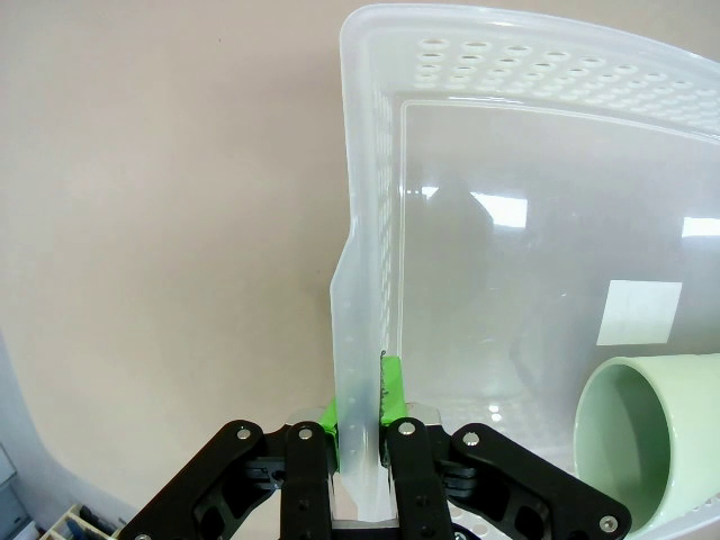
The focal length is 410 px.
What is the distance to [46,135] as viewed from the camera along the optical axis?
244 millimetres

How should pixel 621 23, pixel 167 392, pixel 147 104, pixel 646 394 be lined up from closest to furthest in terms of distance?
pixel 621 23 < pixel 646 394 < pixel 147 104 < pixel 167 392

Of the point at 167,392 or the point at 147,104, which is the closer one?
the point at 147,104

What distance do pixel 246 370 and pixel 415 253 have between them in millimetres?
139

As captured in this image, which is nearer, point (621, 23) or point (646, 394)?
point (621, 23)

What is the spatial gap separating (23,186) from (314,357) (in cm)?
30.0

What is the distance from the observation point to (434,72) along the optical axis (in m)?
0.14

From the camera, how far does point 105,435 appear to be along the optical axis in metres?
0.34

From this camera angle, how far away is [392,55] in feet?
0.40

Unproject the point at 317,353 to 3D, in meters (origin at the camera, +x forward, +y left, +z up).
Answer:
(0.245, 0.026, -0.047)

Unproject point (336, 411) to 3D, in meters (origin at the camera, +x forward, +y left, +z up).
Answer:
(0.118, 0.007, -0.041)

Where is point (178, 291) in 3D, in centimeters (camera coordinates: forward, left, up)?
(25.5, 12.2, -1.1)

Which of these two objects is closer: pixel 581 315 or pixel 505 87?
pixel 505 87

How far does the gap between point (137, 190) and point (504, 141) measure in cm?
22.5

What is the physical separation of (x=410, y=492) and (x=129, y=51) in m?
0.28

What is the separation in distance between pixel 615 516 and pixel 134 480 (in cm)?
44.3

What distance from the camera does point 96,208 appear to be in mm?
252

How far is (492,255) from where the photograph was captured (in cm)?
20.3

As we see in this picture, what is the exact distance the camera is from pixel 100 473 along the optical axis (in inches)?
14.45

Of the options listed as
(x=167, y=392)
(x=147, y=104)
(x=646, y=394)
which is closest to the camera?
(x=646, y=394)

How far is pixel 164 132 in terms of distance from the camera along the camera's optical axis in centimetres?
22.2

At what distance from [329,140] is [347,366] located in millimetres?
131

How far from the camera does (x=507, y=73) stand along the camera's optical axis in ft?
0.45
